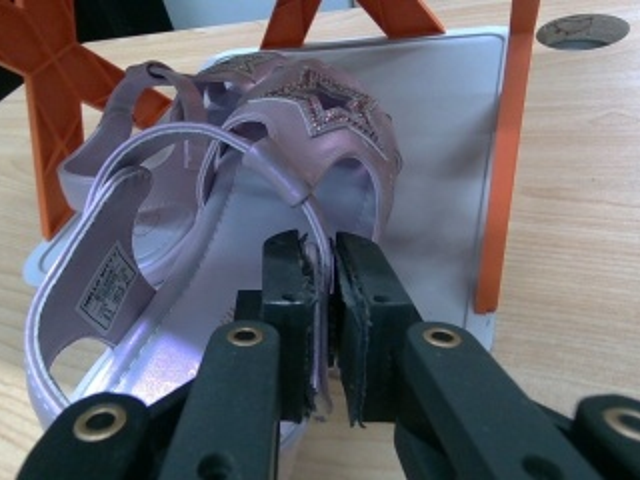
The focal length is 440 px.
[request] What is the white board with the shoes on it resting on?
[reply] It is resting on a light tabletop with a wood grain.
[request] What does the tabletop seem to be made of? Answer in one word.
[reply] Wood
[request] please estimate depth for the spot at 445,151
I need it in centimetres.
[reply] 22.6cm.
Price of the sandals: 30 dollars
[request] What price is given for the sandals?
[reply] 30 dollars
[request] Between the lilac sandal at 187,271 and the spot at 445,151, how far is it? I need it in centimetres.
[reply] 14.2cm.
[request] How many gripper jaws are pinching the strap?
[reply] Two gripper jaws are pinching the strap.
